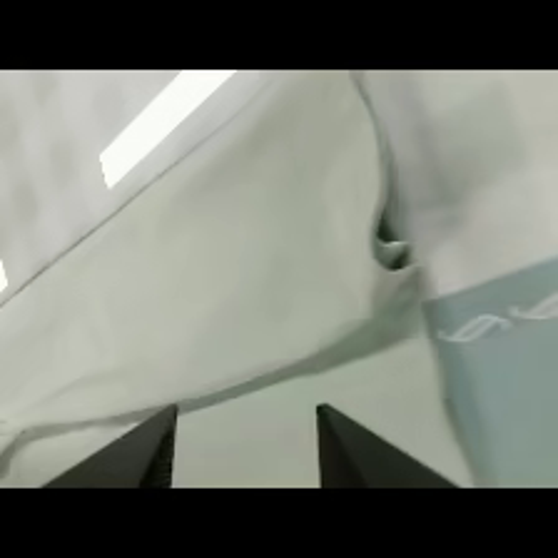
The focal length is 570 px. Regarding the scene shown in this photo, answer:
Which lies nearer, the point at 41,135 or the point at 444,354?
the point at 444,354

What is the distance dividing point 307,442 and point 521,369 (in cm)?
12.9

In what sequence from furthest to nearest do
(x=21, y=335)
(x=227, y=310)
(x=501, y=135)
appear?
(x=21, y=335)
(x=227, y=310)
(x=501, y=135)

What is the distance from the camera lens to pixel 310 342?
12.91 inches

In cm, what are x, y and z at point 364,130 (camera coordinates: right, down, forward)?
(6.3, -9.2, 29.3)

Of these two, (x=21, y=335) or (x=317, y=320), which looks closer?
(x=317, y=320)

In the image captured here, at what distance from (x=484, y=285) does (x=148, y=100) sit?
26.7cm

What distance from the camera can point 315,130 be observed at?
313 mm

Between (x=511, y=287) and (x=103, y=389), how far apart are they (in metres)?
0.320

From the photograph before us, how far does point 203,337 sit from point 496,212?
0.667 ft

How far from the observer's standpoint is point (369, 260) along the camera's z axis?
29.7 centimetres

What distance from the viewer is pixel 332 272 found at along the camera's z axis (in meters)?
0.314

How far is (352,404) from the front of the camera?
310 millimetres

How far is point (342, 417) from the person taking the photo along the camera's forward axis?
0.590ft

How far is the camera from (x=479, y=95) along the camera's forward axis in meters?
0.254

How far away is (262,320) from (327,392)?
6.1cm

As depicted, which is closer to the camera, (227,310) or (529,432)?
(529,432)

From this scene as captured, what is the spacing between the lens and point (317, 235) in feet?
1.045

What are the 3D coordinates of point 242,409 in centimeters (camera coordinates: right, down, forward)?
(0.0, 6.4, 36.6)

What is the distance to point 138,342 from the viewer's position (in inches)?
17.05

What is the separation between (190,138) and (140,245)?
0.089 metres

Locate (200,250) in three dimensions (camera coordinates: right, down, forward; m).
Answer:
(-0.028, -0.040, 0.383)

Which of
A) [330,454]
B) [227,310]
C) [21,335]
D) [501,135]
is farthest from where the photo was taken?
[21,335]
